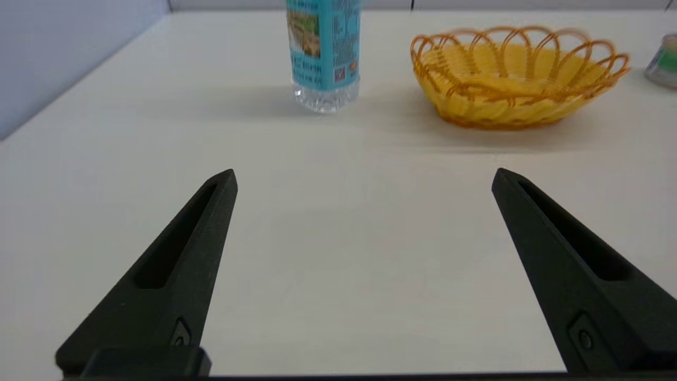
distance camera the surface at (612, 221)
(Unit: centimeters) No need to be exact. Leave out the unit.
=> 23
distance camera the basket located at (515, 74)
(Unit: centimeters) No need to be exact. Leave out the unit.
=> 34
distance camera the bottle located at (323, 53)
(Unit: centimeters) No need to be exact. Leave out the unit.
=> 29
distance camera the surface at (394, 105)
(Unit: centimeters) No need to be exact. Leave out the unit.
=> 34
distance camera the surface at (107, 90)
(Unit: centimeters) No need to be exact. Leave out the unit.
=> 37
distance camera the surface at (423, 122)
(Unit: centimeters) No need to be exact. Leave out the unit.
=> 32
